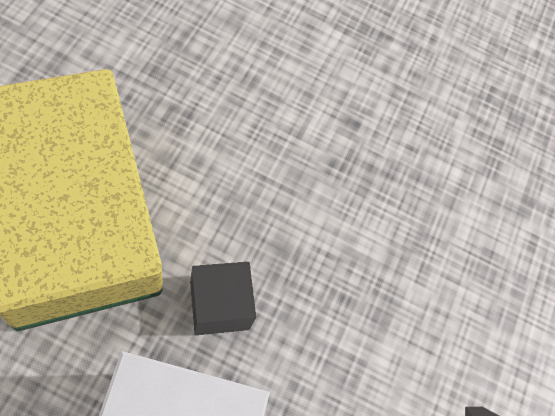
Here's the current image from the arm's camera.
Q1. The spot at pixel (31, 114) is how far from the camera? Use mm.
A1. Around 274 millimetres

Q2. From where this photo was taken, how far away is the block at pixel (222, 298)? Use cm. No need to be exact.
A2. Around 27 centimetres

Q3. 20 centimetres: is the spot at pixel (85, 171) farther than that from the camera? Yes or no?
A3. Yes

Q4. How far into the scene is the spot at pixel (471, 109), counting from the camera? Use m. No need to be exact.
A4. Around 0.36 metres

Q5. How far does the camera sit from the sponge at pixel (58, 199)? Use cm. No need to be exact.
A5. Around 26 centimetres

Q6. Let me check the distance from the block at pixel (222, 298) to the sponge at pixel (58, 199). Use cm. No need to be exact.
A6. Around 8 centimetres

